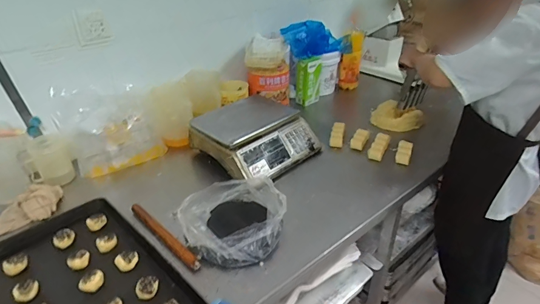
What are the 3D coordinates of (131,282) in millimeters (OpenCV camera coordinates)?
(-300, 282, 770)

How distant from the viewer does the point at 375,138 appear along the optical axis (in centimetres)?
122.8

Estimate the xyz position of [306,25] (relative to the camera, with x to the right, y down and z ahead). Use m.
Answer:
(0.136, -0.476, 1.340)

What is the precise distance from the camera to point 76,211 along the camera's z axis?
0.94m

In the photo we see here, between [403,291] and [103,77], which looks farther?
[403,291]

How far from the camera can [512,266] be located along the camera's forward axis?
1.92 meters

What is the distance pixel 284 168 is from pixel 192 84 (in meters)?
0.46

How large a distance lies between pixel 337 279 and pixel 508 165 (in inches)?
26.37

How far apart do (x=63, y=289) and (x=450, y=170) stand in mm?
1231

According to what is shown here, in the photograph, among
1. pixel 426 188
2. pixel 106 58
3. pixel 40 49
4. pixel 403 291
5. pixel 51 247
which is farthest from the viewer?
pixel 403 291

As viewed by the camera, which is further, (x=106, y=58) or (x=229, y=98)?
(x=229, y=98)

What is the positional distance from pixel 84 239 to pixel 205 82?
26.06 inches

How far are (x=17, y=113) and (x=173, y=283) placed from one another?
2.376 feet

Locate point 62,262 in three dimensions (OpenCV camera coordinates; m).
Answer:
(-0.476, 0.254, 0.816)

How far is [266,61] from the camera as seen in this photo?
1347 mm

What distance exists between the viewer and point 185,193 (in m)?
1.22

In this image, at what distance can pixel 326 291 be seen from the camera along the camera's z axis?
114.8cm

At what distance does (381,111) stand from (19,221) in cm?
123.9

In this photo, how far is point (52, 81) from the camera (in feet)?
3.50

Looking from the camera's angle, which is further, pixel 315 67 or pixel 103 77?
pixel 315 67

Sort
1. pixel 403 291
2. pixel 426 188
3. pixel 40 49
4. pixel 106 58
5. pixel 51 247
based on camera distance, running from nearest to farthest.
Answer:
pixel 51 247
pixel 40 49
pixel 106 58
pixel 426 188
pixel 403 291

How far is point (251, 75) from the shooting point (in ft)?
4.69

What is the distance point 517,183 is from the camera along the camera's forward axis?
1.13 m
